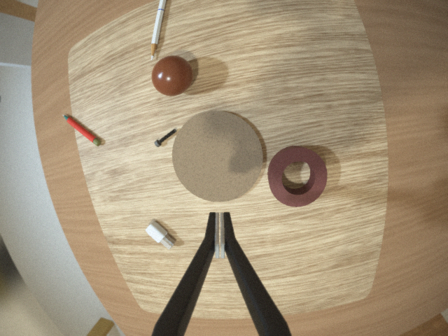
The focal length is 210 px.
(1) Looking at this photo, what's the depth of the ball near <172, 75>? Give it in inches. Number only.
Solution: 6.3
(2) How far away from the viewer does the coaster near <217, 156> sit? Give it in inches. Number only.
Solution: 8.0
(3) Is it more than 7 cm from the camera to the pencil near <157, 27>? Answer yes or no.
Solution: yes
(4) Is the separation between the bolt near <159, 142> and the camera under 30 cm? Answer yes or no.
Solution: yes
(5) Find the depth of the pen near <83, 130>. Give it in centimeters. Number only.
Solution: 21.9
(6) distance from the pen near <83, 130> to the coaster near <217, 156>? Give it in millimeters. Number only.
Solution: 179
